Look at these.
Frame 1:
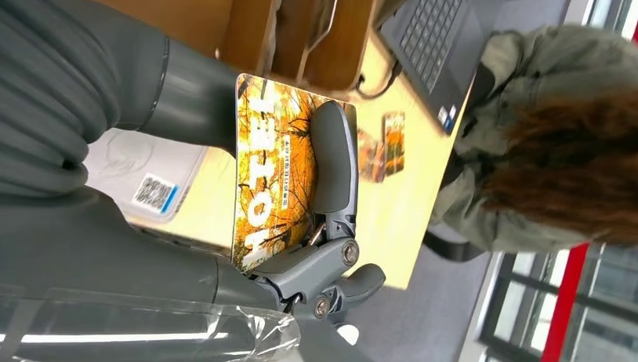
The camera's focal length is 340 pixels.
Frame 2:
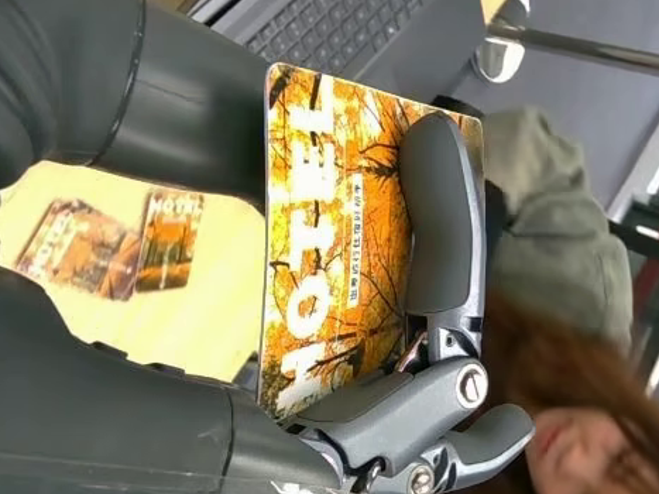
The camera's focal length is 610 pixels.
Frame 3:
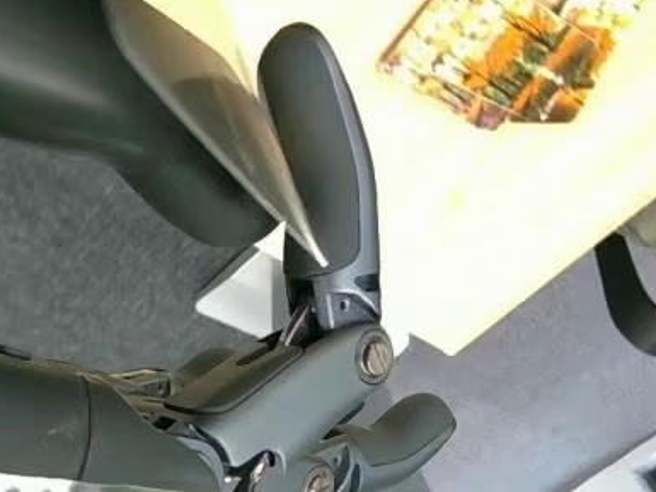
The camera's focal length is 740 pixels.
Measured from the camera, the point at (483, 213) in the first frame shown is 811 mm away.
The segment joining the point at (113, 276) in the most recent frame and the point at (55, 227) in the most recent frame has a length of 183 mm.
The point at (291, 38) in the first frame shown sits 212 mm from the camera.
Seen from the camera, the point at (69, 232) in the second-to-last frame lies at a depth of 473 mm.
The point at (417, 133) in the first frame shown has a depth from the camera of 528 mm.
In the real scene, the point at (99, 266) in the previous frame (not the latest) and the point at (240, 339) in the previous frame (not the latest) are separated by 188 mm, point to point.
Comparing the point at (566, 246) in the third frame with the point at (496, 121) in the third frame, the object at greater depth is the point at (566, 246) in the third frame.
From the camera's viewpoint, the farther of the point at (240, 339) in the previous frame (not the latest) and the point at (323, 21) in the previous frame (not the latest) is the point at (240, 339) in the previous frame (not the latest).
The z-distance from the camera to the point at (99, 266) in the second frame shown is 499 mm.
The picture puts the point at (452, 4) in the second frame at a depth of 680 mm.
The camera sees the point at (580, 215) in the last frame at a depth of 506 mm.
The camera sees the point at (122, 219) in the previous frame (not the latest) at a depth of 500 mm.
